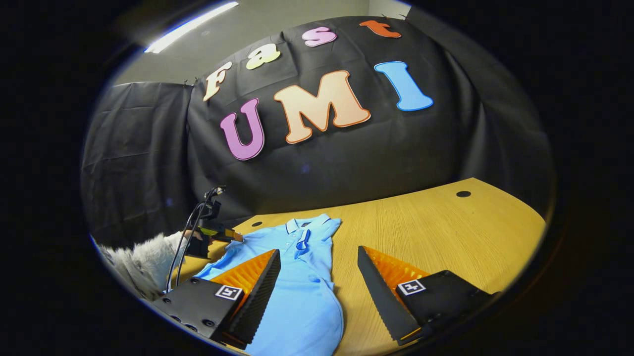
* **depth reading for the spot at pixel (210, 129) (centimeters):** 72
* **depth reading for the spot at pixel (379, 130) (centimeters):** 54
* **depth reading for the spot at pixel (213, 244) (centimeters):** 50
